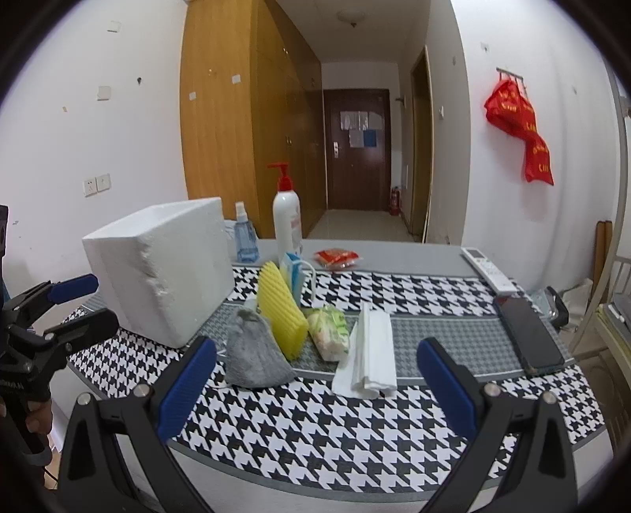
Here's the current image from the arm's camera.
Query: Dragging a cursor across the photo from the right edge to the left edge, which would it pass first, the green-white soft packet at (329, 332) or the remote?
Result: the remote
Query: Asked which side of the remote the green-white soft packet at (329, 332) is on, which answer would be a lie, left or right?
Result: right
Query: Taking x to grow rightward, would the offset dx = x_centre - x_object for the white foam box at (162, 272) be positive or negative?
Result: positive
